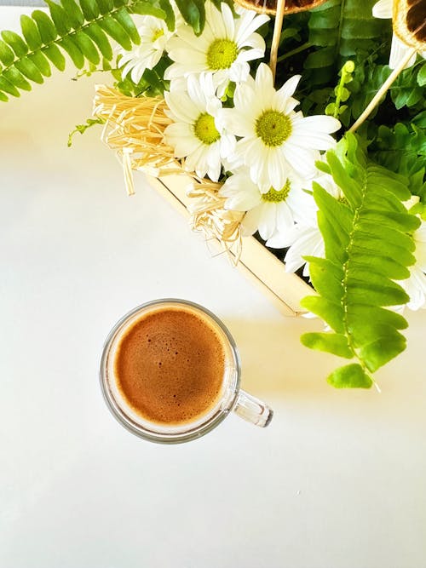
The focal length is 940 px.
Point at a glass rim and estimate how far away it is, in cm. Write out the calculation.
Location: (143, 429)
Endpoints: (148, 301), (181, 441)
Size in the image = sqrt((181 - 148)^2 + (441 - 301)^2) = 144 px
Physical size: about 7.5 cm
Distance from the camera = focal length * physical size / size in the image = 940 * 7.5 / 144 = 49.0 cm
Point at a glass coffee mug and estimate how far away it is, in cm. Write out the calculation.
Location: (174, 372)
Endpoints: (109, 336), (267, 423)
Size in the image = sqrt((267 - 109)^2 + (423 - 336)^2) = 180 px
Physical size: about 9.7 cm
Distance from the camera = focal length * physical size / size in the image = 940 * 9.7 / 180 = 50.7 cm
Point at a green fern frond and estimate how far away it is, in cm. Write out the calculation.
Location: (361, 265)
Endpoints: (356, 139), (356, 386)
Size in the image = 386 - 139 = 247 px
Physical size: about 9.3 cm
Distance from the camera = focal length * physical size / size in the image = 940 * 9.3 / 247 = 35.4 cm
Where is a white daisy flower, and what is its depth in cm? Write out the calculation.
Location: (275, 131)
Endpoints: (246, 82), (304, 177)
Size in the image = sqrt((304 - 246)^2 + (177 - 82)^2) = 111 px
Physical size: about 4.7 cm
Distance from the camera = focal length * physical size / size in the image = 940 * 4.7 / 111 = 39.8 cm
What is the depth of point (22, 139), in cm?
51.1
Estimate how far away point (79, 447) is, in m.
0.50
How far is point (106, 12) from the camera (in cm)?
39.9
